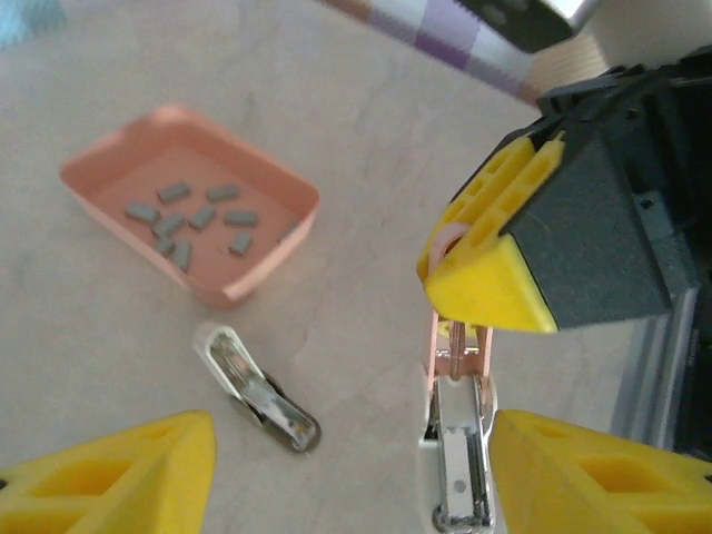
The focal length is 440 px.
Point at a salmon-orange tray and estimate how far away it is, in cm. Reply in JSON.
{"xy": [261, 261], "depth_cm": 32.4}
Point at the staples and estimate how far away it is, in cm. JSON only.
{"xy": [201, 217], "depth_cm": 38.0}
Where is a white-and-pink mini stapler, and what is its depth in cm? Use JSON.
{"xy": [462, 445], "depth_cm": 15.7}
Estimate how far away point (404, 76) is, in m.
0.567
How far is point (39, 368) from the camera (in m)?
0.295
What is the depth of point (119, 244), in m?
0.359
